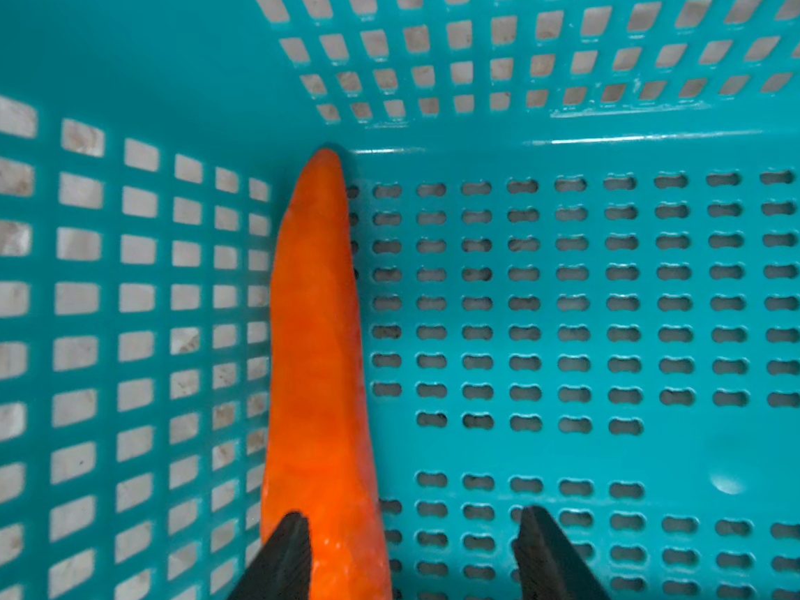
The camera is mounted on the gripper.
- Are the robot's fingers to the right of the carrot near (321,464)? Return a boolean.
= True
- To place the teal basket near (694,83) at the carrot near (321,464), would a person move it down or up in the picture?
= down
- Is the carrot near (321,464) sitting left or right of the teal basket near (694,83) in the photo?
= left
